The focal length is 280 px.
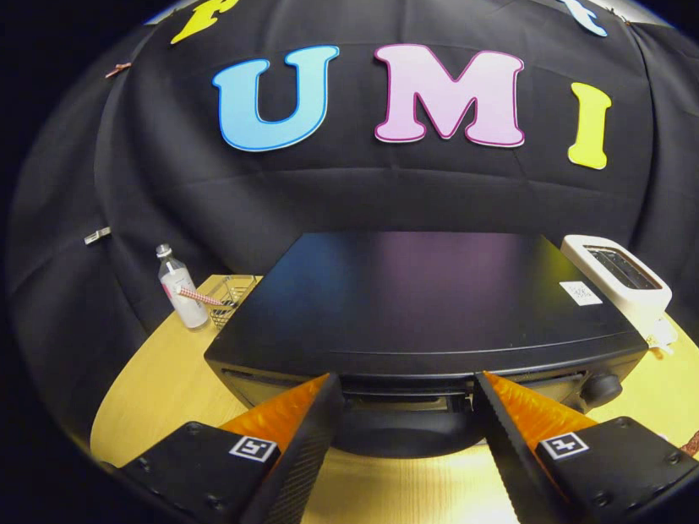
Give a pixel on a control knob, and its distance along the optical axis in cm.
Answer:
[602,388], 10.8 cm

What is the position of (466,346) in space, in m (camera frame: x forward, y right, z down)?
(0.143, 0.066, 0.056)

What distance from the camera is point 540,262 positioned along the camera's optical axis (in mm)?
220

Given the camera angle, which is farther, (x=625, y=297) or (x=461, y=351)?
(x=625, y=297)

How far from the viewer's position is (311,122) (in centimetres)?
58.0

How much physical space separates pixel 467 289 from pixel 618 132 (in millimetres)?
832

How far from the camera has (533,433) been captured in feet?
0.210

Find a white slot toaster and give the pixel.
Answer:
[620, 276]

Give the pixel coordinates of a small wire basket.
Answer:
(233, 297)

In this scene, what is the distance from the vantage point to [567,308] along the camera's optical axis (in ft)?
0.506

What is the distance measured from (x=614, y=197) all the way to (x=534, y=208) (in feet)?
1.007

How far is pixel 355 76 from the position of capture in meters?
0.507

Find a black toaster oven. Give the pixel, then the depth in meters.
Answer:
[415, 302], 0.190 meters

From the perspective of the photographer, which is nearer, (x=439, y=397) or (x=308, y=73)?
(x=439, y=397)

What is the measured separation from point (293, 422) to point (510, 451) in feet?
0.279

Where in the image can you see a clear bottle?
(188, 310)

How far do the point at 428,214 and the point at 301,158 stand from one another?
13.73 inches

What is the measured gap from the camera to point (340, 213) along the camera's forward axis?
0.682 meters

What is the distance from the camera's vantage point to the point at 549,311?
0.511 feet

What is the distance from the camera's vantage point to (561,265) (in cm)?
21.0

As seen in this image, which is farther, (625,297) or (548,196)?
(548,196)

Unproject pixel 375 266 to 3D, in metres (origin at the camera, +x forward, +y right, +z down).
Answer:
(0.245, 0.023, 0.005)

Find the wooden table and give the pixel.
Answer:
(153, 395)
